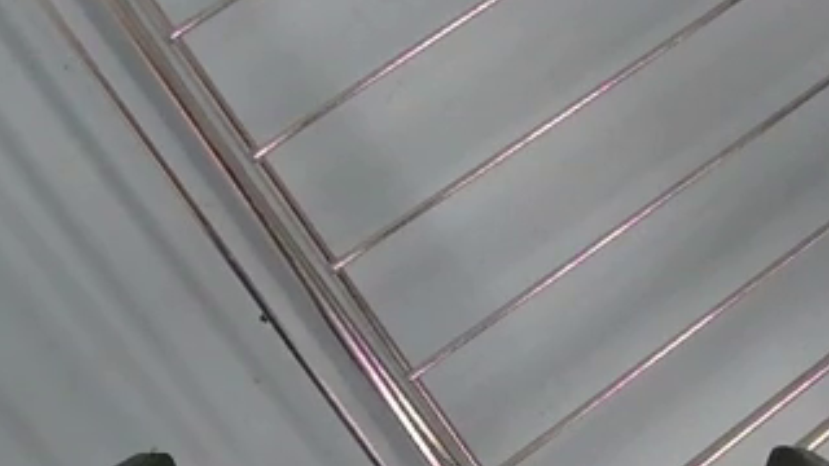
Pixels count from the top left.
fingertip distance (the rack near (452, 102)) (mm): 128
